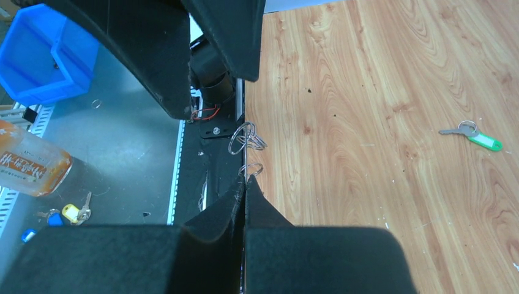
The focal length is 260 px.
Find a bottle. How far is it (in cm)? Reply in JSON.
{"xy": [35, 162], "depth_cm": 45.8}
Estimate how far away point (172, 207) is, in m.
0.451
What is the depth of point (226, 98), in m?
0.518
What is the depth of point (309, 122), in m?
0.482
